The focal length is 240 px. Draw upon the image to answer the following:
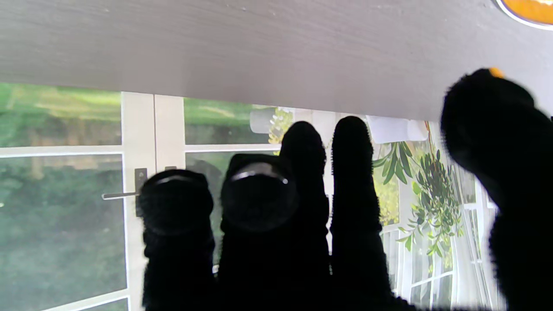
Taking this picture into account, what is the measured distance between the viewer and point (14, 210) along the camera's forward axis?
0.982 feet

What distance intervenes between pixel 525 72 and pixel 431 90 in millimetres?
114

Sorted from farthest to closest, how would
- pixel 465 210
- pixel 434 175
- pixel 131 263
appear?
pixel 465 210, pixel 434 175, pixel 131 263

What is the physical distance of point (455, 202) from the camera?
0.87 m

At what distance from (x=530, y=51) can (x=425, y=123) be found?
0.55m

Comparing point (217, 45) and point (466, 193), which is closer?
point (217, 45)

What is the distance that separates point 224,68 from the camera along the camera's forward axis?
27.9cm

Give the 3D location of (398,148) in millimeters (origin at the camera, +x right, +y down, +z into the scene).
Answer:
(343, -21, 655)

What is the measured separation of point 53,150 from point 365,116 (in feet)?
1.91

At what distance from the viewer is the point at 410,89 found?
38.4cm

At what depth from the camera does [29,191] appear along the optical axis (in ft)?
1.00

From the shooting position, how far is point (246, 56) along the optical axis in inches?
9.86

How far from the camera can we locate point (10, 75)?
0.905ft

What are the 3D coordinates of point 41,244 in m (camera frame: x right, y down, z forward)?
(-0.303, 0.115, 0.309)

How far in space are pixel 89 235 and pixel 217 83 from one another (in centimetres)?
27.3

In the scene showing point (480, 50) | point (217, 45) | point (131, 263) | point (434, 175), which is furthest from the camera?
point (434, 175)

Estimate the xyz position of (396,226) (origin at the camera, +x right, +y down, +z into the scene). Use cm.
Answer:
(33.3, 19.6, 64.9)

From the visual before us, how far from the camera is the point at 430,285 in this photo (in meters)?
0.72

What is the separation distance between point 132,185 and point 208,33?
0.26m

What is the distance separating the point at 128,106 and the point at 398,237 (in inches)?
27.71

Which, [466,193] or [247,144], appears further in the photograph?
[466,193]

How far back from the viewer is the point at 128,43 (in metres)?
0.22

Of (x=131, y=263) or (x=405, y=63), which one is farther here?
(x=131, y=263)
